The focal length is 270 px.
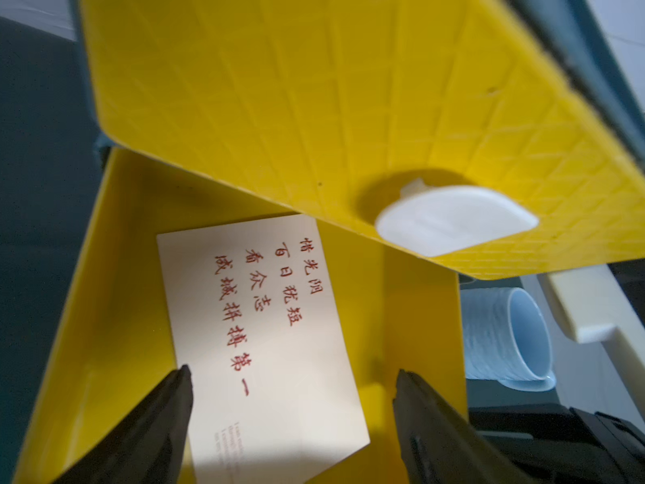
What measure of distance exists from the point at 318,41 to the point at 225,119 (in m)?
0.025

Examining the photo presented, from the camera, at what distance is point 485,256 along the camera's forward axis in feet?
0.392

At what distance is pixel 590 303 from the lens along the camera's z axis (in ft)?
0.398

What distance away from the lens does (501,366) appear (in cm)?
31.3

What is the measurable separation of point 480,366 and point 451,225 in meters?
0.314

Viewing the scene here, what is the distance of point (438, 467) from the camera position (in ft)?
0.249

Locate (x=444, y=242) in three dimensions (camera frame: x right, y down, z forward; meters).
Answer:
(0.039, 0.000, 0.094)

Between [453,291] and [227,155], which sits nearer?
[227,155]

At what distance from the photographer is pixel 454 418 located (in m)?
0.075

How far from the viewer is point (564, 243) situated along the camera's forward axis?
109 millimetres

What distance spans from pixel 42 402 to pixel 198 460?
0.077 metres

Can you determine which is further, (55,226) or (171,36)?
(55,226)

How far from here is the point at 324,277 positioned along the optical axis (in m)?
0.179

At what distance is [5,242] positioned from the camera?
0.149 metres

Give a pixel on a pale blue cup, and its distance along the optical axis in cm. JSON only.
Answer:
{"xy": [506, 334], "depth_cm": 30.2}

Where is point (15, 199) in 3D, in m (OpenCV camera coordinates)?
(-0.201, -0.026, 0.156)

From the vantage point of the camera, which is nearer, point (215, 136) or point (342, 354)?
point (215, 136)

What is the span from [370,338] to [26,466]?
0.164 meters
